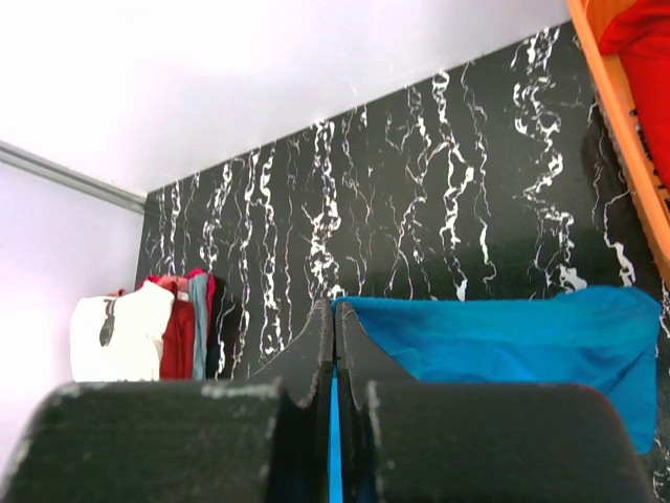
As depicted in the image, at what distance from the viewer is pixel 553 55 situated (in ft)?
1.783

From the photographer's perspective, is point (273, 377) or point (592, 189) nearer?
point (273, 377)

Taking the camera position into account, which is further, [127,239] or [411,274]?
[127,239]

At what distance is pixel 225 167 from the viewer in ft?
2.784

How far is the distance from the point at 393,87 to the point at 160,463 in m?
0.707

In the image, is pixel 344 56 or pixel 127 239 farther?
pixel 127 239

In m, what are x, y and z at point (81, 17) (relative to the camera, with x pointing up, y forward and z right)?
(0.304, 0.517, -0.329)

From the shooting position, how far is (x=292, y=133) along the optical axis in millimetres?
770

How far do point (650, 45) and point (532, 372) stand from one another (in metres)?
0.371

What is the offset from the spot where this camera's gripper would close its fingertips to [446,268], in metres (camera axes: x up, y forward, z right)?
(0.002, 0.396, 0.144)

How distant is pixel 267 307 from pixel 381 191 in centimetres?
27.0

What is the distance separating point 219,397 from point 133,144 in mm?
877

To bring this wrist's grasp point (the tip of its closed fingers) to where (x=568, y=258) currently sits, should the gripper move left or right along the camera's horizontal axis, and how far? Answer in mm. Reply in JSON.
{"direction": "right", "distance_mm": 267}

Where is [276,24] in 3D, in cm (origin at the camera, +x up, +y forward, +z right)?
(30.7, 54.1, -8.3)

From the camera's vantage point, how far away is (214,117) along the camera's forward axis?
0.721 metres

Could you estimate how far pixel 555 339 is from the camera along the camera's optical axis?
447 millimetres

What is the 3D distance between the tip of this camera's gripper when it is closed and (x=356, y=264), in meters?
0.472

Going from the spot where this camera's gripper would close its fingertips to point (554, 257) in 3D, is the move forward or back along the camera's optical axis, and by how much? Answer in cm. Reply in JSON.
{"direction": "forward", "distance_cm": 33.0}

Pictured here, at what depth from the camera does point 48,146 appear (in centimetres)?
78.4

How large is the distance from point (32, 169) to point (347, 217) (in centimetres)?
65.0

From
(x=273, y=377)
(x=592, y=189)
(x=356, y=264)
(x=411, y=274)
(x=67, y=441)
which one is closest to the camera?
(x=67, y=441)

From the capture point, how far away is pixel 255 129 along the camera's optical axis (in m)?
0.760

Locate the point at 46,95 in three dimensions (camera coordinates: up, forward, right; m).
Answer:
(0.256, 0.649, -0.469)

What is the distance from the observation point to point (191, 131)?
0.756m

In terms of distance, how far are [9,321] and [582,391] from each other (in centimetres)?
95.0

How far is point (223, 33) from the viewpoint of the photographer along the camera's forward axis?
0.550 metres

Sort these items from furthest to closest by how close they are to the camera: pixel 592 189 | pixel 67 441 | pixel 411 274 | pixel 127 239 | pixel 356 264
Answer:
pixel 127 239 → pixel 356 264 → pixel 411 274 → pixel 592 189 → pixel 67 441
